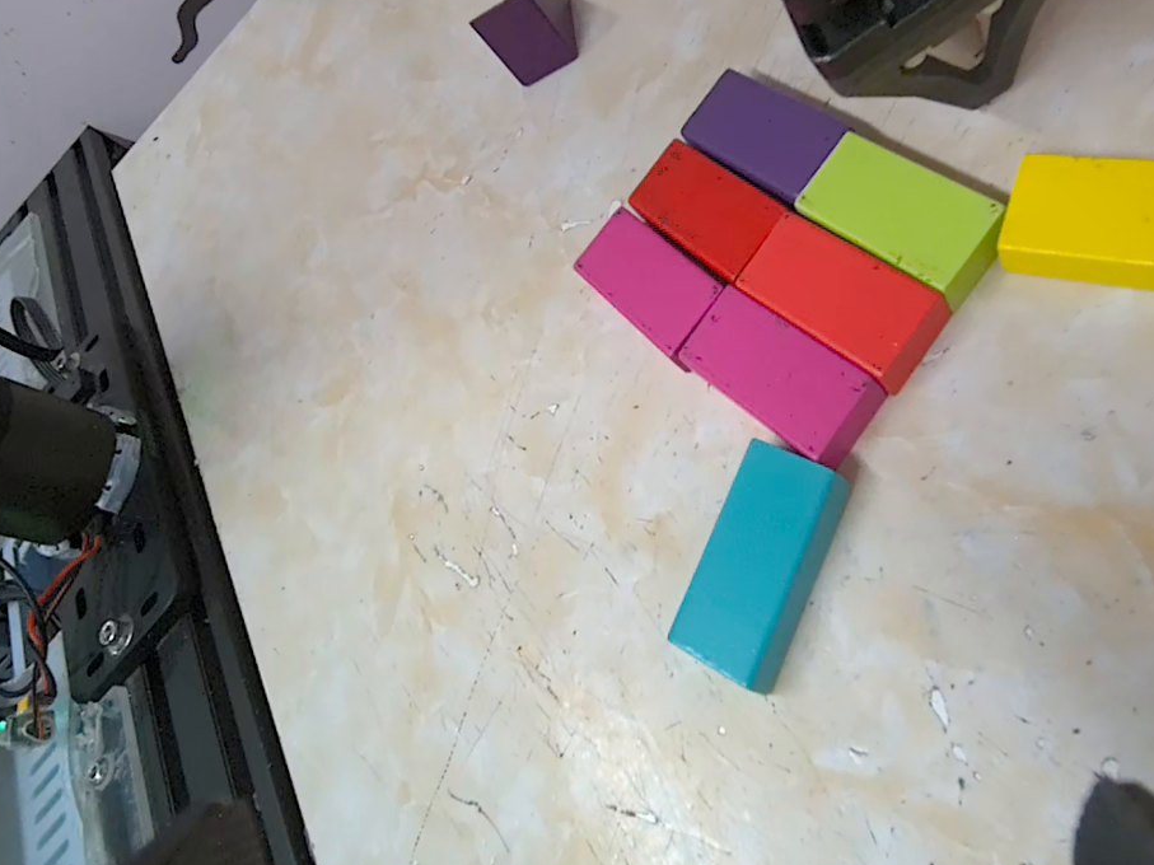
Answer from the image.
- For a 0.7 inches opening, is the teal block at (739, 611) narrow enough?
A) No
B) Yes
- A) No
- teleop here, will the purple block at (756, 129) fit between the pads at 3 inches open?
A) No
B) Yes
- B) Yes
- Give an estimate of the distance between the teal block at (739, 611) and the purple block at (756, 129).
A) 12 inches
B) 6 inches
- B) 6 inches
